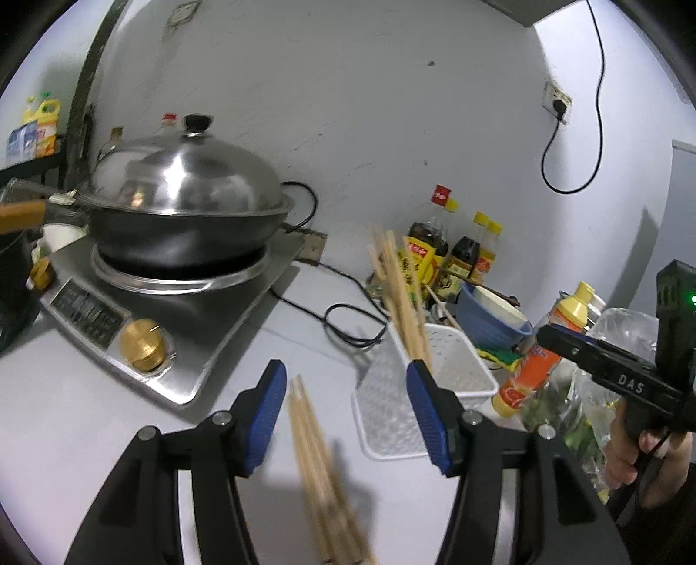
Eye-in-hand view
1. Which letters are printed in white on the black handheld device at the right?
The letters DAS
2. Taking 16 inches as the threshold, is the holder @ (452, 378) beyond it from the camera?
No.
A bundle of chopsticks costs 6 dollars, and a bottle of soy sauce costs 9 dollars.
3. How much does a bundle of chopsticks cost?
A bundle of chopsticks costs 6 dollars.
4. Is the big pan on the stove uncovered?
No, it has a domed metal lid on it.
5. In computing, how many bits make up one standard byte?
One standard byte is made up of eight bits.
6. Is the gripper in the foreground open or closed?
The gripper is open, with a wide gap between its two fingers.
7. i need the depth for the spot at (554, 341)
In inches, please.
6.4 inches.
